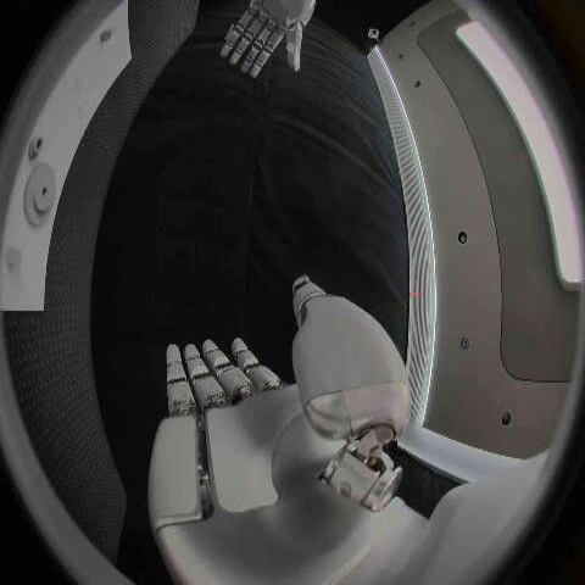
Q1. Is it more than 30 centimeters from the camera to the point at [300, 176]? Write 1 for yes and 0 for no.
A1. 1

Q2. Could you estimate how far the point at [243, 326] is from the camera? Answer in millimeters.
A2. 567 millimeters

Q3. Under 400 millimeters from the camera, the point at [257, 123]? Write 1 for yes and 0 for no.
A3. 0

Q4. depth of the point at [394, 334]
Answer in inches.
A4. 34 inches

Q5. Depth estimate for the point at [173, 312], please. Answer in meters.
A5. 0.47 meters

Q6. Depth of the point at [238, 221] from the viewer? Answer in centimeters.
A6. 57 centimeters

